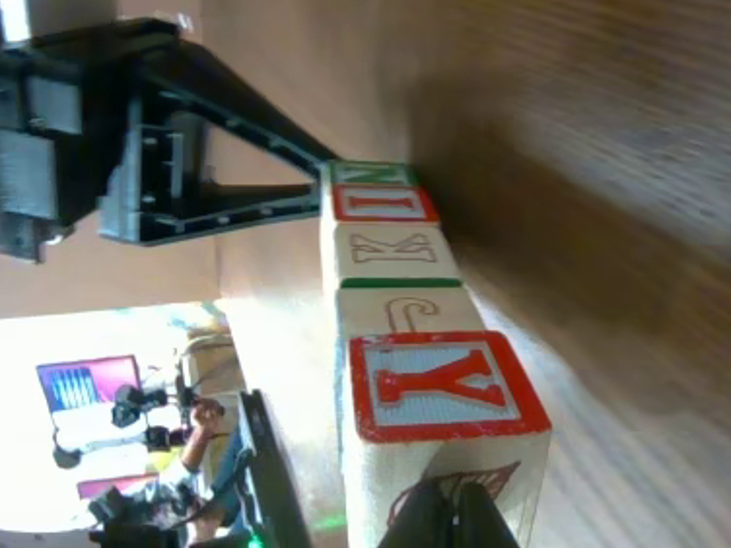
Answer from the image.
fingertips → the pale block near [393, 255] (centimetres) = 7
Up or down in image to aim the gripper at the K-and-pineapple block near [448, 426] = up
